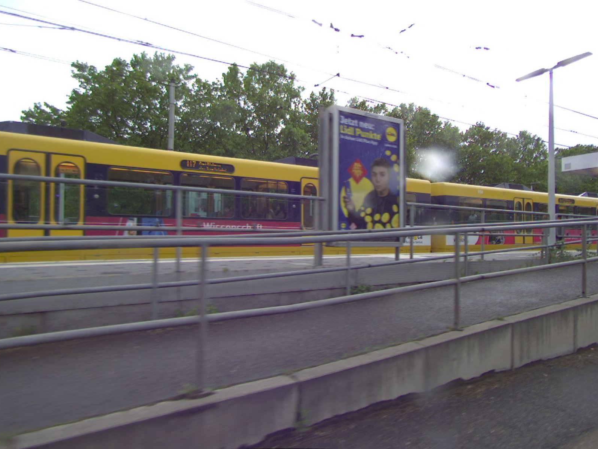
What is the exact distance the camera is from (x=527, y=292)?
16.1 ft

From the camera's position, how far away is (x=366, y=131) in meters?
5.33

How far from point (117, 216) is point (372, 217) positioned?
6366 millimetres

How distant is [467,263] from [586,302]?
1.98m

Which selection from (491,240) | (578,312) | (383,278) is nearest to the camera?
(578,312)

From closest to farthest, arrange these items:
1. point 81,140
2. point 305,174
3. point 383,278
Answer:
1. point 383,278
2. point 81,140
3. point 305,174

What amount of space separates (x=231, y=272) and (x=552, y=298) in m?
3.78

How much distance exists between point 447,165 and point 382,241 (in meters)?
44.0

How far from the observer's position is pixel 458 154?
45.4 metres

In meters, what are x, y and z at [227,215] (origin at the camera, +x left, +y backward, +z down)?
(1.99, -10.10, -0.24)

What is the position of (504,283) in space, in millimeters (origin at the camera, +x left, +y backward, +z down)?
(-3058, -5558, 851)

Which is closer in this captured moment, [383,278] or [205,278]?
[205,278]

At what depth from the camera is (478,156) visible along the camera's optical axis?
168 feet

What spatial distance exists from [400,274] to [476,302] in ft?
4.29

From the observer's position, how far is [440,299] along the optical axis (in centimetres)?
459

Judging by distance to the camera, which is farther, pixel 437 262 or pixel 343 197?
pixel 437 262

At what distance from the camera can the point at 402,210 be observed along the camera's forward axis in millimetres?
5728

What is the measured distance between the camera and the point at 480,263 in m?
6.54

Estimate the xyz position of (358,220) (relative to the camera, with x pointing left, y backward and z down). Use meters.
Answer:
(-0.85, -5.24, -0.05)

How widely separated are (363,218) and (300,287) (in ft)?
4.59

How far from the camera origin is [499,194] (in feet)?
54.1

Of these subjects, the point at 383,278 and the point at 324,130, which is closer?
the point at 324,130

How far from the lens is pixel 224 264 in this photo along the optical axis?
4.12 metres
